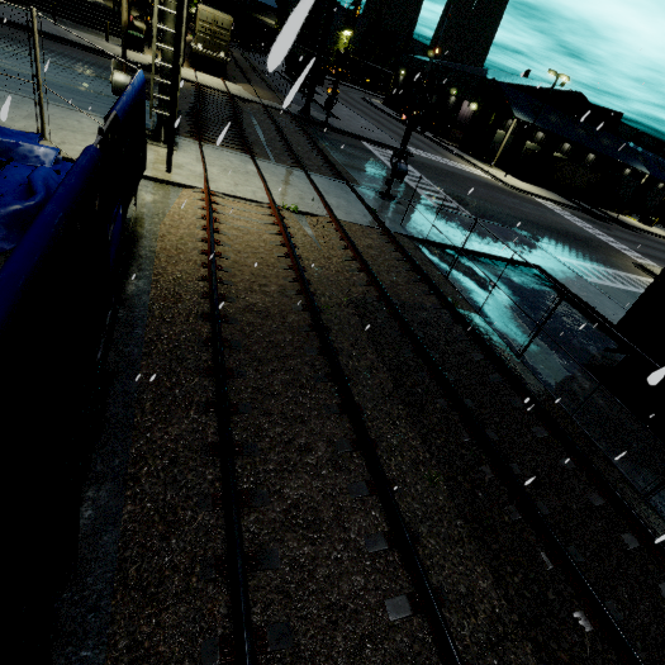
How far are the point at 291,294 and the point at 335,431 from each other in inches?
158

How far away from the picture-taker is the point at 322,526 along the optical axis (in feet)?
16.4

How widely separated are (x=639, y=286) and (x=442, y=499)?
78.7 feet

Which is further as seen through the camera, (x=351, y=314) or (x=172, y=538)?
(x=351, y=314)

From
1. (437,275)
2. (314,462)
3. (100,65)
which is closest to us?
(314,462)

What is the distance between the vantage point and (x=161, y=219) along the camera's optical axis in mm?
10786

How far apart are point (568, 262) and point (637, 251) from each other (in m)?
17.7

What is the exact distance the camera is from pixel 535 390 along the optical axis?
932cm

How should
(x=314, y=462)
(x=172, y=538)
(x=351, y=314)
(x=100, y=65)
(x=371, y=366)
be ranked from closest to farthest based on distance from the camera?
1. (x=172, y=538)
2. (x=314, y=462)
3. (x=371, y=366)
4. (x=351, y=314)
5. (x=100, y=65)

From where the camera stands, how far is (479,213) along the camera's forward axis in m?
25.2

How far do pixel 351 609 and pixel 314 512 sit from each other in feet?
3.84

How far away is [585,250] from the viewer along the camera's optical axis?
26.7 meters

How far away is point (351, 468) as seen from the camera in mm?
5849

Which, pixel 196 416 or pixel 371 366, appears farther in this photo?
pixel 371 366

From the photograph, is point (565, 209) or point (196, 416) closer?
point (196, 416)

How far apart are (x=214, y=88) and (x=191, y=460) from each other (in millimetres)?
30955

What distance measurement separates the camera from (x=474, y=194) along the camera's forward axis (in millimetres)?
30190

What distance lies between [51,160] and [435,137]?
52.3m

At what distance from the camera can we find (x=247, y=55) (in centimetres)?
6376

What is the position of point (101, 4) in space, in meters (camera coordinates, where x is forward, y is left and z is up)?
(35.36, 18.95, 27.00)

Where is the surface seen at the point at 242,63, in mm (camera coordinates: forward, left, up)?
(49272, 10453, 31408)

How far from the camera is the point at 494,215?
85.5ft

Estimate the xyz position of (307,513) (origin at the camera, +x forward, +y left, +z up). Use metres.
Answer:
(5.07, 0.32, -2.30)
